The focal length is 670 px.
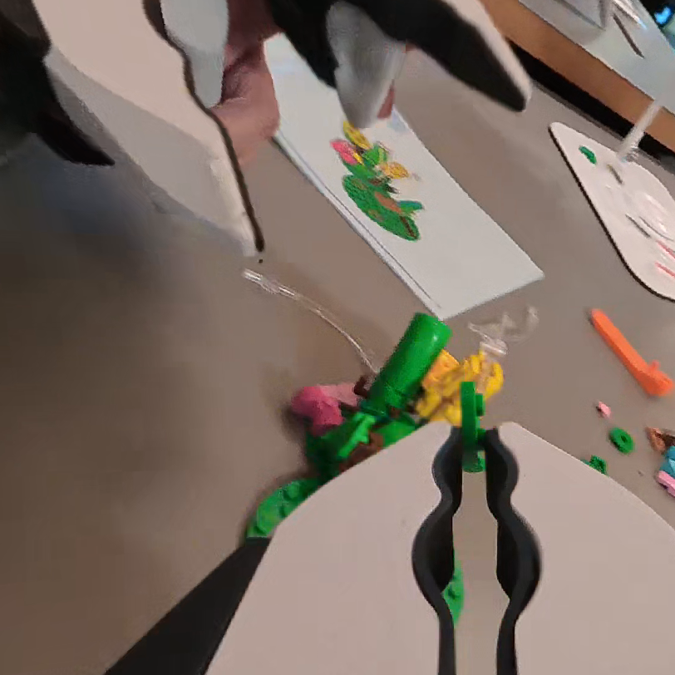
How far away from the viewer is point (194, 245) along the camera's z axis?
0.309m

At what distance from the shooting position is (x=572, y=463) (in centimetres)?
10.4

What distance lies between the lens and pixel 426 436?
0.384 feet

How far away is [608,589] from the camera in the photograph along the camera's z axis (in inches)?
2.98

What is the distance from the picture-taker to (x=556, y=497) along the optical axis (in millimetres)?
96

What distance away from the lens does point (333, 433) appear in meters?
0.239
